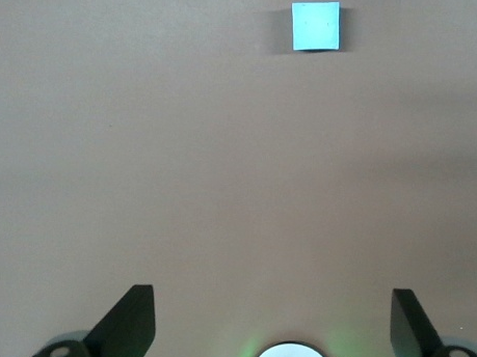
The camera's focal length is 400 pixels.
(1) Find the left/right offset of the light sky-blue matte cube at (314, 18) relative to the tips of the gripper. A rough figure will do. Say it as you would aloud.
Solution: Thirty millimetres to the right
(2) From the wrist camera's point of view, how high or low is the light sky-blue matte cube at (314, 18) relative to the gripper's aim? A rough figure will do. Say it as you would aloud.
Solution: Two hundred fifteen millimetres up
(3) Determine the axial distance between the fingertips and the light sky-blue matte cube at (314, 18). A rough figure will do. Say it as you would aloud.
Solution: Three hundred seventy-nine millimetres
